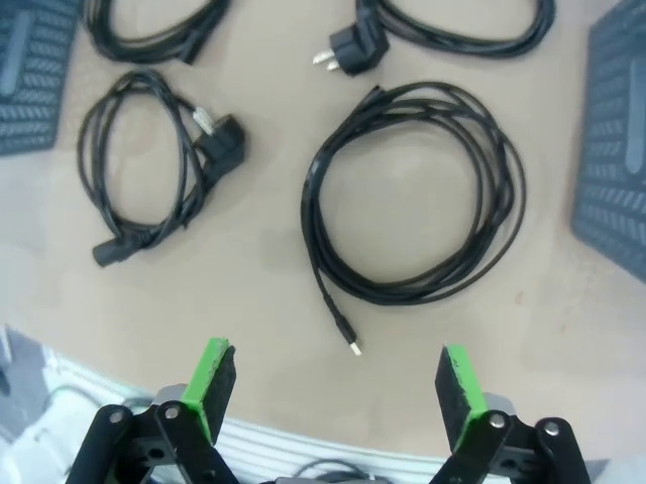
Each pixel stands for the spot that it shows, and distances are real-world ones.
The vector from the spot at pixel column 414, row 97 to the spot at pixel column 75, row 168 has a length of 33.7 centimetres.
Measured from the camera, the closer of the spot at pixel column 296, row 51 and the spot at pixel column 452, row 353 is the spot at pixel column 452, row 353.
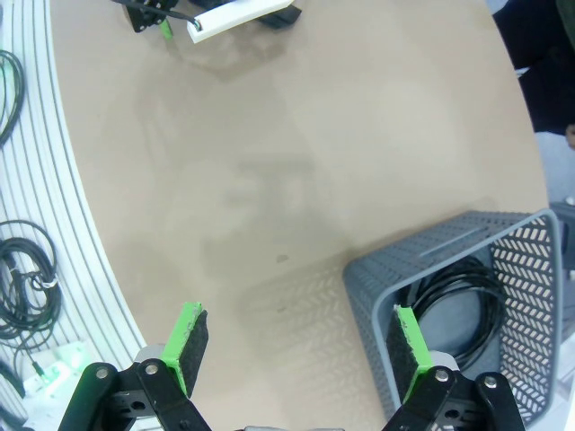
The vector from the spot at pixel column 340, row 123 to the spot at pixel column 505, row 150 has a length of 23.6 centimetres.
